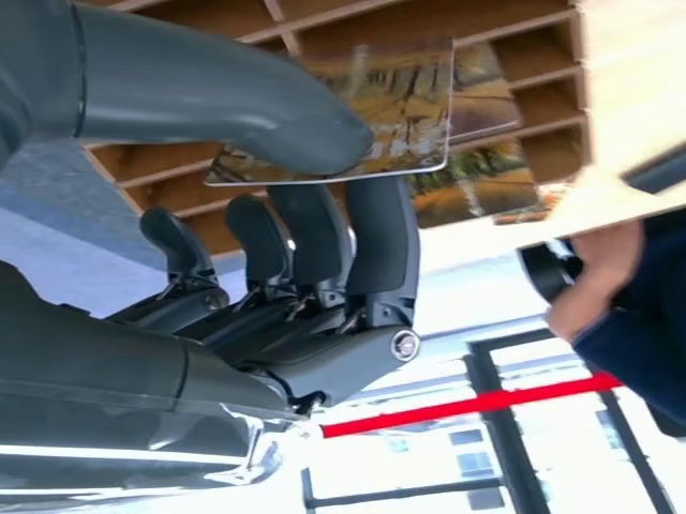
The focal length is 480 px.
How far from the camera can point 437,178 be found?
0.311 m

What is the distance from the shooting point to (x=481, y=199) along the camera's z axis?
309mm

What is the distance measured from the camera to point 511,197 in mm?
309

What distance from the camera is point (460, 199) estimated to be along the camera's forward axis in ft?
1.014

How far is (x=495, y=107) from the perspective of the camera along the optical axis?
265 millimetres

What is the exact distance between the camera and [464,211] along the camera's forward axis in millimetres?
309
